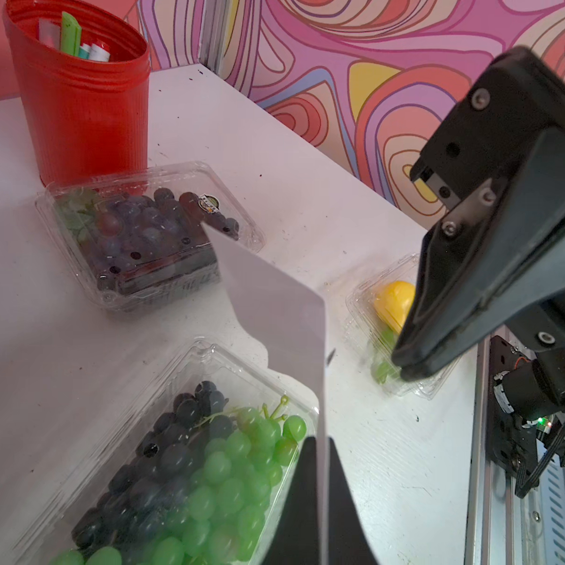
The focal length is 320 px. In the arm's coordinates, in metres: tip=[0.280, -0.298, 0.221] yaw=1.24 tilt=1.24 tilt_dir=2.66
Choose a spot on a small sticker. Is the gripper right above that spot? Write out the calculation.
Small sticker: at (208, 203)
Spot straight below the gripper: (218, 524)
Offset right in the image ≈ -0.066 m
Offset up in the image ≈ 0.256 m
Image right, in the arm's axes = (cos(yaw), sin(yaw)) = (cos(1.24), sin(1.24)) = (0.325, 0.946)
Image up, in the arm's axes = (-sin(yaw), cos(yaw)) = (-0.946, 0.325)
Move = offset right · image right + offset up · image up = -0.066 · (0.325, 0.946) + 0.256 · (-0.946, 0.325) = (-0.264, 0.021) m
Goal = tip + move = (0.280, -0.298) + (-0.264, 0.021) = (0.016, -0.277) m
Length of the move = √((-0.264)² + 0.021²) = 0.265 m
Lined up (within 0.02 m)? 0.265 ≥ 0.02, so no
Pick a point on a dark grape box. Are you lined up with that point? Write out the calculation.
Dark grape box: at (124, 222)
Spot straight below the gripper: (218, 524)
Offset right in the image ≈ -0.129 m
Offset up in the image ≈ 0.203 m
Image right, in the arm's axes = (cos(yaw), sin(yaw)) = (cos(1.24), sin(1.24)) = (0.325, 0.946)
Image up, in the arm's axes = (-sin(yaw), cos(yaw)) = (-0.946, 0.325)
Move = offset right · image right + offset up · image up = -0.129 · (0.325, 0.946) + 0.203 · (-0.946, 0.325) = (-0.234, -0.056) m
Goal = tip + move = (0.280, -0.298) + (-0.234, -0.056) = (0.046, -0.354) m
Length of the move = √((-0.234)² + (-0.056)²) = 0.241 m
Lined up (within 0.02 m)? 0.241 ≥ 0.02, so no
